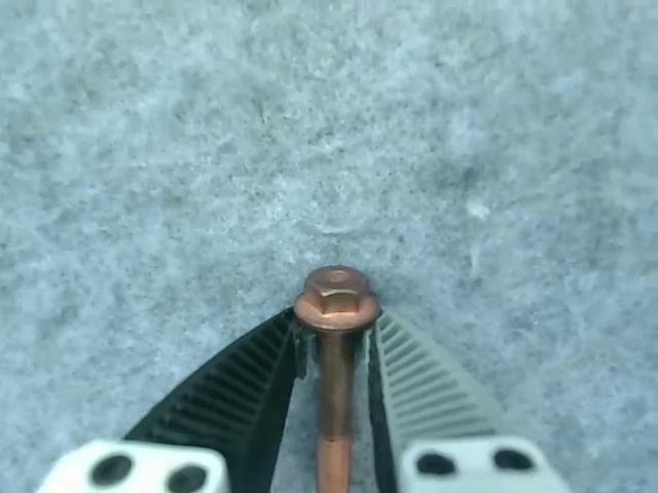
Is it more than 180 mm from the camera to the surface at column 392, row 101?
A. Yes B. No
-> B
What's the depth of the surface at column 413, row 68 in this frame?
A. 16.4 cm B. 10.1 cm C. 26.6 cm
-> B
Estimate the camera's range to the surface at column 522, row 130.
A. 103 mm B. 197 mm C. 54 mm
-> A
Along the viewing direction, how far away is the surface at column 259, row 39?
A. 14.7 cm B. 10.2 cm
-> B
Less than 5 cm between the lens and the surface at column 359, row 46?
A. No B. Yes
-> A
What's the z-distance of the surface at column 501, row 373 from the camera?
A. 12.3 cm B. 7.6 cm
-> A
